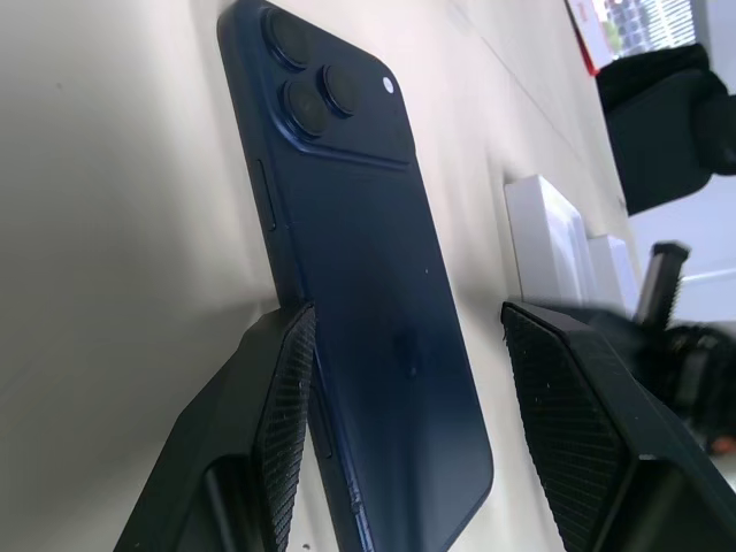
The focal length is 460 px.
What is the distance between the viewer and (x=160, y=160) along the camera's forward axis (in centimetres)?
9.1

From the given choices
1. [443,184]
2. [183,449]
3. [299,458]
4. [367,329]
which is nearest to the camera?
[183,449]

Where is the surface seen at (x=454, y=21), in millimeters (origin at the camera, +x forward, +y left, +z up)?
(254, -48, 147)

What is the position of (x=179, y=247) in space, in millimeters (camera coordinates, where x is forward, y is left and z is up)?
(90, 38, 6)

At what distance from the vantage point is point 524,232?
256mm

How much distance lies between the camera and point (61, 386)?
7.0 centimetres

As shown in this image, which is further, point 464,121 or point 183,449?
point 464,121

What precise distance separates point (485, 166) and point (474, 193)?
0.031m

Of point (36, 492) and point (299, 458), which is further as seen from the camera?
point (299, 458)

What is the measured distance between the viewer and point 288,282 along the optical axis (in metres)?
0.106

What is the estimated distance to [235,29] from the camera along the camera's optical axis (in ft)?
0.360

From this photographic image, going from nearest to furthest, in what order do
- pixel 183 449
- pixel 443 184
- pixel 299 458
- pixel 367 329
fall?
1. pixel 183 449
2. pixel 299 458
3. pixel 367 329
4. pixel 443 184

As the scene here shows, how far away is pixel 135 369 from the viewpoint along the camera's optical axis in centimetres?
7.8

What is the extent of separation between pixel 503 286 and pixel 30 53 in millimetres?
208

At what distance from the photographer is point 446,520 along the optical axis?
0.130 meters

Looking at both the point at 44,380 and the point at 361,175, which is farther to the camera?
the point at 361,175

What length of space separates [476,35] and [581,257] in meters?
0.163

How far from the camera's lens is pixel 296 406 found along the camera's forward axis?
0.281ft

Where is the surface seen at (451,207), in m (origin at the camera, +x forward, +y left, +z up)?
(0.203, -0.036, 0.032)

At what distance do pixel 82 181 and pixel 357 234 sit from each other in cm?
6.7

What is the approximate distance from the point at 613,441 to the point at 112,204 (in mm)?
90

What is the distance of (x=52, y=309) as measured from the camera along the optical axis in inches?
2.79
